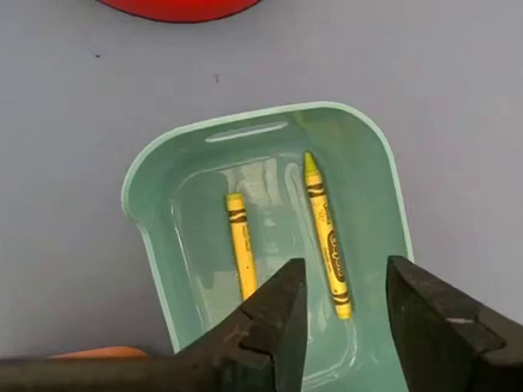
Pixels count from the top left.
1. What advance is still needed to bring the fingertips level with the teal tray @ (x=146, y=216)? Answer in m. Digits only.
0.046
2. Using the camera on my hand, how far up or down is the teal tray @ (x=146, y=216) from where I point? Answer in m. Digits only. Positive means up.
0.003
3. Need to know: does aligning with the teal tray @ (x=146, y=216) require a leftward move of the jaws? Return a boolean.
True
